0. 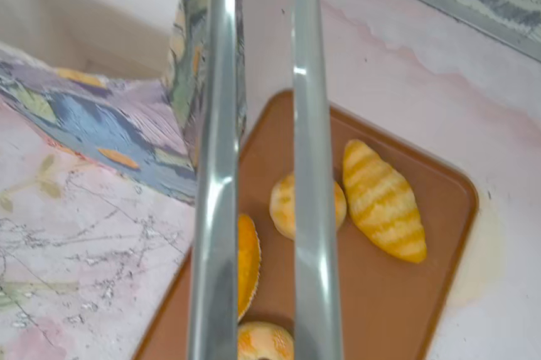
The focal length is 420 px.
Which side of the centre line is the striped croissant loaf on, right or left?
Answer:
right
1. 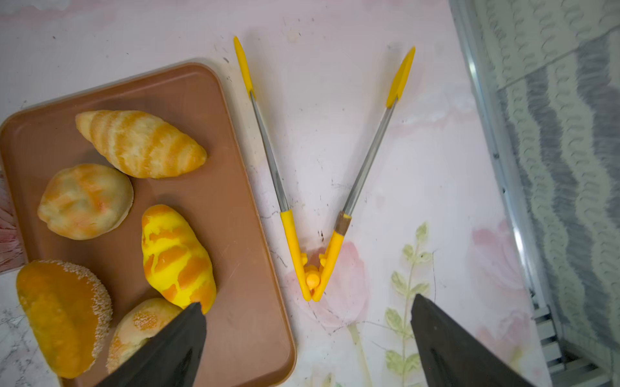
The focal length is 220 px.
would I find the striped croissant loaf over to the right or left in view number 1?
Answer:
left
